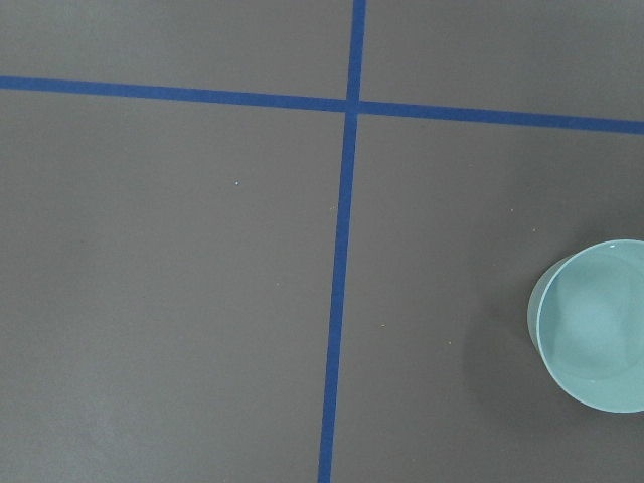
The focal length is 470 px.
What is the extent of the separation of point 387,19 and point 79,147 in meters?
0.265

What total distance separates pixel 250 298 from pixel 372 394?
0.125m

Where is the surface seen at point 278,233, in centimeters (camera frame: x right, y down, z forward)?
(-3.5, -0.8, 37.2)

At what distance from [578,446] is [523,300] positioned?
125mm

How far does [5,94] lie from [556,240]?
456 millimetres

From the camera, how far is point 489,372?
371 millimetres

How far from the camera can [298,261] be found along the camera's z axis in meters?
0.372

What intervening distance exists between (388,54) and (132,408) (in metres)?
0.350

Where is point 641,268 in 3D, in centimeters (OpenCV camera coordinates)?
(24.4, 1.9, 35.5)

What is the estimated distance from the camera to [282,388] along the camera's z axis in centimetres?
37.5

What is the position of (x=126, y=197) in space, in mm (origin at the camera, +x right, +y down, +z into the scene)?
(-157, -37, 375)

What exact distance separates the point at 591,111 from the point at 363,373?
272 mm

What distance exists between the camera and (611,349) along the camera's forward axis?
36.0 centimetres

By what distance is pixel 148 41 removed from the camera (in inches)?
14.60

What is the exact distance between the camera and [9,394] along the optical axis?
382 mm

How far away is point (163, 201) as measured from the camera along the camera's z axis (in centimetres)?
37.4

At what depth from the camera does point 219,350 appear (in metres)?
0.376

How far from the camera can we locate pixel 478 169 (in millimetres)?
366
